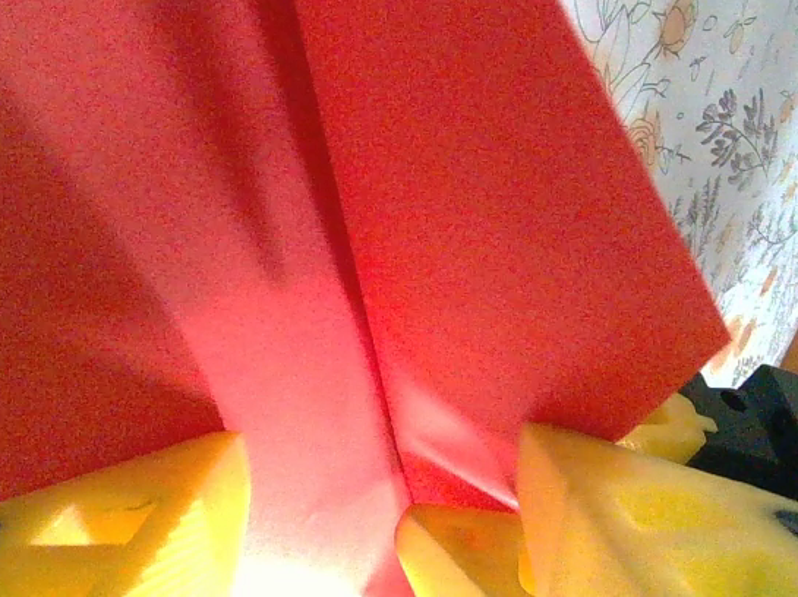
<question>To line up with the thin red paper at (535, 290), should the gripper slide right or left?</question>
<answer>right</answer>
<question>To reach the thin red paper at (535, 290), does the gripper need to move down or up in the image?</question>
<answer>up</answer>
